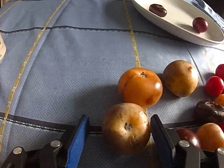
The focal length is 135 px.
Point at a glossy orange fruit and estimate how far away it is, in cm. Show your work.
Location: (140, 87)
Edge pixels: (118, 80), (162, 93)
Size in pixels = √((162 - 118)² + (93 - 80)²) = 46 px
Real size ≈ 4.4 cm
Depth = focal length × real size / size in pixels = 135 × 4.4 / 46 = 12.9 cm
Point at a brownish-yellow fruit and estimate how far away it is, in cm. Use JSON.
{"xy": [126, 128], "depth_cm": 9.9}
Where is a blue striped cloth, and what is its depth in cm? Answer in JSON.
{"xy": [69, 54], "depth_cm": 17.3}
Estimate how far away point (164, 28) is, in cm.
22.3
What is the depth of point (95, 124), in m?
0.126
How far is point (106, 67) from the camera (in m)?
0.169
